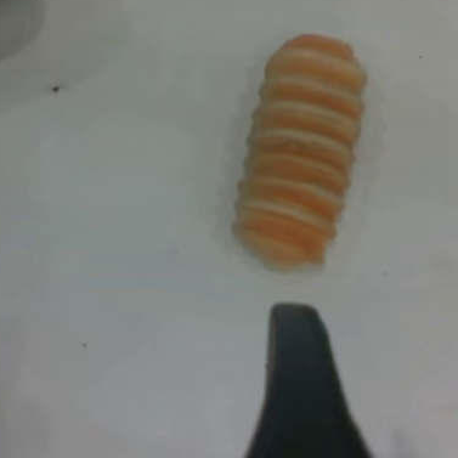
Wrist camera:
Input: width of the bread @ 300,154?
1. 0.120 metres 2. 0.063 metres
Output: 2.
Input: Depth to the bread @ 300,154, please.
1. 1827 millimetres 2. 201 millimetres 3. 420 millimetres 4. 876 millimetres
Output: 3.
